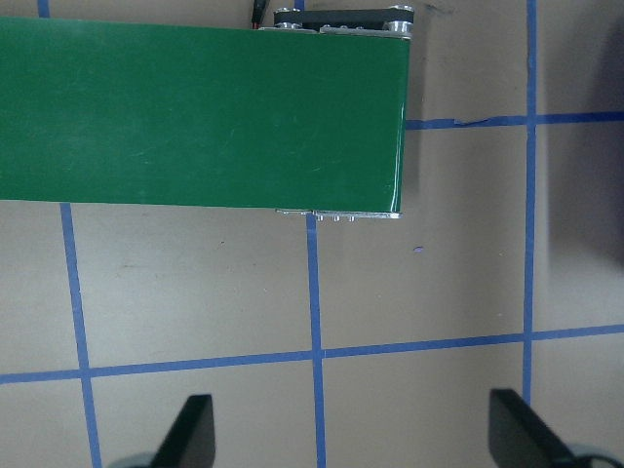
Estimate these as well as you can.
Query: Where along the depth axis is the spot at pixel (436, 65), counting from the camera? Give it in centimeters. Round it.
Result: Depth: 46 cm.
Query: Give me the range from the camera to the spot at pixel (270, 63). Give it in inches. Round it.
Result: Depth: 15 in.
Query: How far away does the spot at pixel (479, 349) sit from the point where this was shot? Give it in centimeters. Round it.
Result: Roughly 51 cm.
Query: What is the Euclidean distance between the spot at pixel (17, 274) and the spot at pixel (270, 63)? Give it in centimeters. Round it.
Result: I get 33 cm.
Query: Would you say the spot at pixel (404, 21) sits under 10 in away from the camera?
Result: Nope
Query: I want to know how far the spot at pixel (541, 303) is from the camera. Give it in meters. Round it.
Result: That's 0.50 m.
